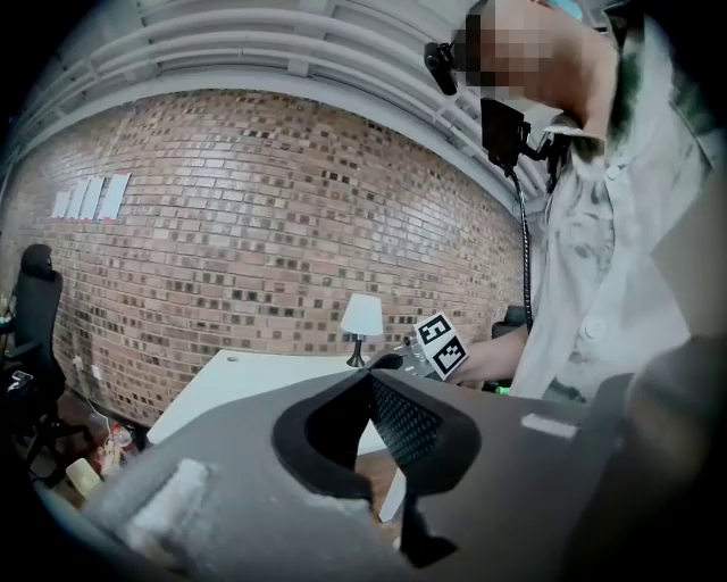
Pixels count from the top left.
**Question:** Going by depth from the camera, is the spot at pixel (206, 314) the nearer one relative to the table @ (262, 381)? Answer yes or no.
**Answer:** no

